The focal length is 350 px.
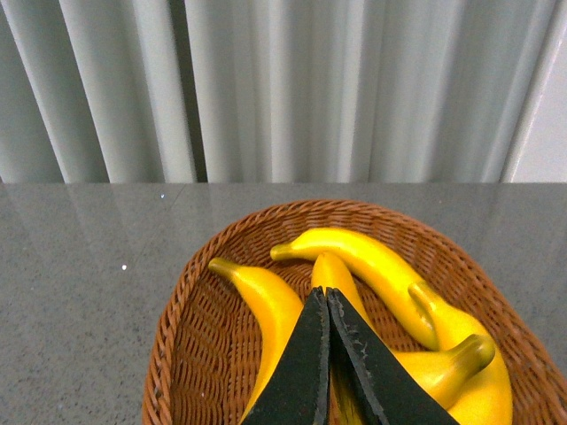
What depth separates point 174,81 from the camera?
54.1 cm

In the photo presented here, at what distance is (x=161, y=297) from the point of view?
1.208 feet

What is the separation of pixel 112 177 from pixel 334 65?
0.423 meters

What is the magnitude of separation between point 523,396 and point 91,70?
635mm

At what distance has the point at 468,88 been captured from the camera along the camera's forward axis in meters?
0.557

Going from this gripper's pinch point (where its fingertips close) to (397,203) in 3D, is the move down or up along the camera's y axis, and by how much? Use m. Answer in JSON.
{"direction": "up", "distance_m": 0.044}

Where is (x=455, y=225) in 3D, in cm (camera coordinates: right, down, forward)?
(24.1, 1.2, 49.4)

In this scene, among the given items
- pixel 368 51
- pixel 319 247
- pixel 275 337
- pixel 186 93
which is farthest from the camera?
pixel 186 93

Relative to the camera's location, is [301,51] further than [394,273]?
Yes

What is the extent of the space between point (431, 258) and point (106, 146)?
53.5 cm

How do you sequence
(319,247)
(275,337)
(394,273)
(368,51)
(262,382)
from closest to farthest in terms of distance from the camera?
(262,382) < (275,337) < (394,273) < (319,247) < (368,51)

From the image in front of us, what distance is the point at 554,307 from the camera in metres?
0.352

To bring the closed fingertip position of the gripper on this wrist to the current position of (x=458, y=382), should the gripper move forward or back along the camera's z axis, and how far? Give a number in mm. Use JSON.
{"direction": "forward", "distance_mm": 98}

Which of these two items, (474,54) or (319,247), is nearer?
(319,247)

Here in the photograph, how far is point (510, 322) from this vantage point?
25.1cm

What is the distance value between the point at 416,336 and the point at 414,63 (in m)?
0.425

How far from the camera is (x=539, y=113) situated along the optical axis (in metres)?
0.552

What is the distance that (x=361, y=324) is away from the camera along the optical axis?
0.080m

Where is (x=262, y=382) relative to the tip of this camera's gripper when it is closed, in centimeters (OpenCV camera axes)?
(-2.2, 8.6, 12.9)

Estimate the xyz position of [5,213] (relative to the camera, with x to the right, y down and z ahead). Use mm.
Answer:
(-423, -4, 530)

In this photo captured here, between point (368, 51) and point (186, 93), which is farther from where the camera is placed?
point (186, 93)

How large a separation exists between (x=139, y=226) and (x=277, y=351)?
0.325 meters

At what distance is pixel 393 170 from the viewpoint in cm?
63.2

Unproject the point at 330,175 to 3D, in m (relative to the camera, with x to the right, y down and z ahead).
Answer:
(0.082, -0.074, 0.636)

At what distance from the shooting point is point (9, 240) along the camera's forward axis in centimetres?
46.7

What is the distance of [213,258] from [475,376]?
22.7 centimetres

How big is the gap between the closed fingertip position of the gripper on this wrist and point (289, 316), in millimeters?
188
